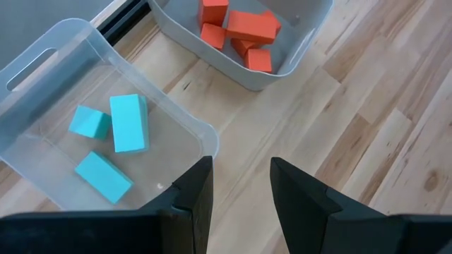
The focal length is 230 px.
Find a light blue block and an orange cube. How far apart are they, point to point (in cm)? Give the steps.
Light blue block: at (96, 169), depth: about 25.6 cm
Orange cube: at (258, 57), depth: about 29.1 cm
Difference in the image plane: about 23.2 cm
Depth difference = 29.1 - 25.6 = 3.5 cm
Total distance = sqrt(difference in the image plane^2 + depth difference^2) = sqrt(23.2^2 + 3.5^2) = 23.5 cm
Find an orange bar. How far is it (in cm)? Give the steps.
Position in the image: (251, 27)
Opposite edges: (228, 23), (275, 32)
Size in pixels = sqrt((275 - 228)^2 + (32 - 23)^2) = 48 px
Physical size: about 5.8 cm
Distance = focal length * physical size / size in pixels = 230 * 5.8 / 48 = 27.8 cm
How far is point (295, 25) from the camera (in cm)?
31.5
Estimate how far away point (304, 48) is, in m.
0.25
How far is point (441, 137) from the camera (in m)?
0.35
